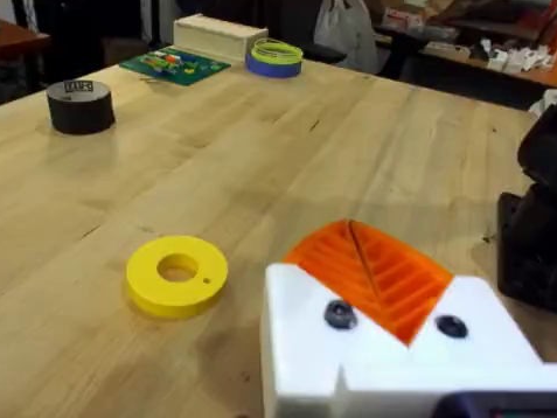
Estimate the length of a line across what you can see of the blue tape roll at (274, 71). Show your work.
Physical span ≈ 11.2 cm
Opposite edges: (245, 63), (300, 72)
Span in the image = √((300 - 245)² + (72 - 63)²) = 56 px
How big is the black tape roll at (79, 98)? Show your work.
Physical span ≈ 8.0 cm
Opposite edges: (50, 111), (111, 102)
Span in the image = √((111 - 50)² + (111 - 102)²) = 62 px
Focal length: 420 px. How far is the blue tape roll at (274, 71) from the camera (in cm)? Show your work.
Depth = focal length × physical span / span in the image = 420 × 11.2 / 56 = 84.0 cm
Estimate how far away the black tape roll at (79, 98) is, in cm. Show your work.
Depth = focal length × physical span / span in the image = 420 × 8.0 / 62 = 54.2 cm
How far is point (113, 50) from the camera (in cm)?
235.2
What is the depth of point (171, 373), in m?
0.306
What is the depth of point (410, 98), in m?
0.835
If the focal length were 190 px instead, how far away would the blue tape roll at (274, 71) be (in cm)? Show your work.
Depth = focal length × physical span / span in the image = 190 × 11.2 / 56 = 38.0 cm
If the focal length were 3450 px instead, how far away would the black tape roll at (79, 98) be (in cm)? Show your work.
Depth = focal length × physical span / span in the image = 3450 × 8.0 / 62 = 445.2 cm
